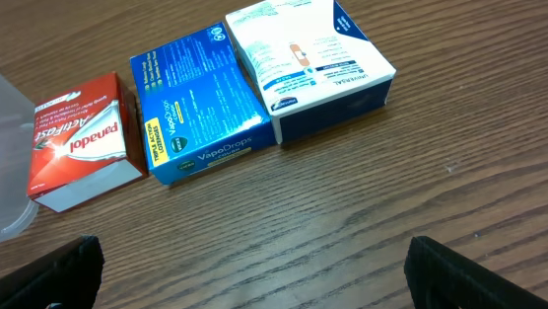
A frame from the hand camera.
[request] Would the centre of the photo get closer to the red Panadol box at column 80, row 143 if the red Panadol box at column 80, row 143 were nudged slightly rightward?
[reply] Yes
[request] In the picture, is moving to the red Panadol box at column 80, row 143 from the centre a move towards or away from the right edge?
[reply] Away from
